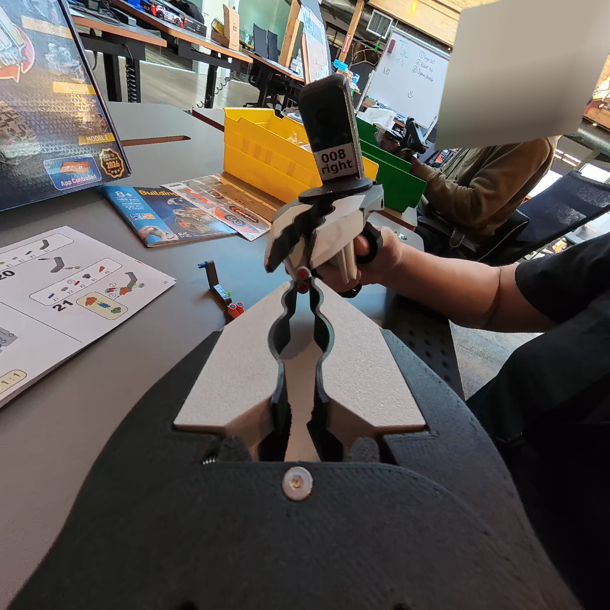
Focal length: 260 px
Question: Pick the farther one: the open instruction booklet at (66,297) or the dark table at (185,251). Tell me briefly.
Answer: The dark table, by depth.

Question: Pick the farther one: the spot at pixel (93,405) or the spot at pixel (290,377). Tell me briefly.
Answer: The spot at pixel (290,377), by depth.

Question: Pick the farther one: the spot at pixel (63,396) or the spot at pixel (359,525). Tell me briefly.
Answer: The spot at pixel (63,396), by depth.

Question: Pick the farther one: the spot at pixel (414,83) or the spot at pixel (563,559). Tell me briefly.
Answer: The spot at pixel (414,83), by depth.

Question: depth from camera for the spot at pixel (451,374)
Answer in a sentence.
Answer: It's roughly 29.5 centimetres from the lens.

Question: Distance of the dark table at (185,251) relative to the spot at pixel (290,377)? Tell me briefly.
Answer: About 19.7 centimetres, straight-line.

